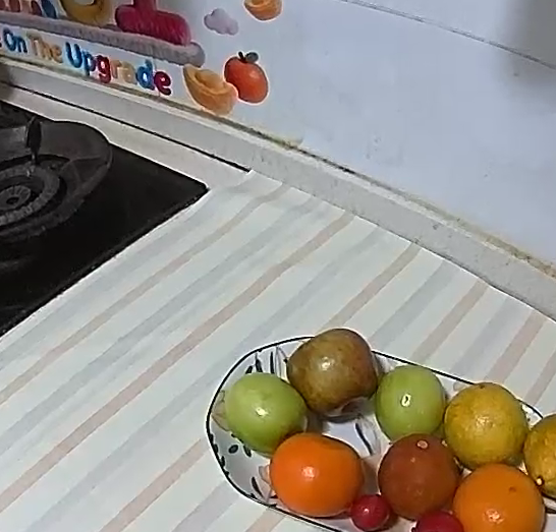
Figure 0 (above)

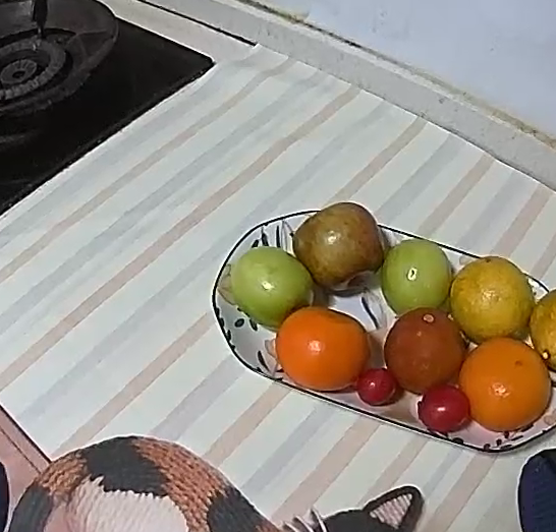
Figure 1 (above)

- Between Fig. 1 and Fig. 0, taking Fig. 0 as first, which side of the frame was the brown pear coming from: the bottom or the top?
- The bottom
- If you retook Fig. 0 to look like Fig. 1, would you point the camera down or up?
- Down
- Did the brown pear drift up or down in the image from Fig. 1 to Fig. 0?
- Down
